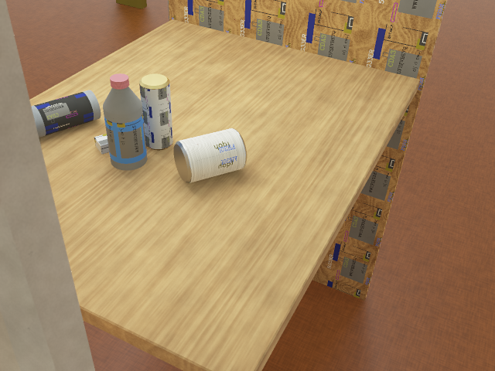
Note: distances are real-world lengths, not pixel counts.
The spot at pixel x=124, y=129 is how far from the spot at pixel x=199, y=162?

14.0cm.

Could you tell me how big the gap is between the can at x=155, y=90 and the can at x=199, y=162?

6.0cm.

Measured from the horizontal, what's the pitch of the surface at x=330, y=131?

0°.

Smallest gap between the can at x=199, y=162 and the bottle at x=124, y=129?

5.7cm.

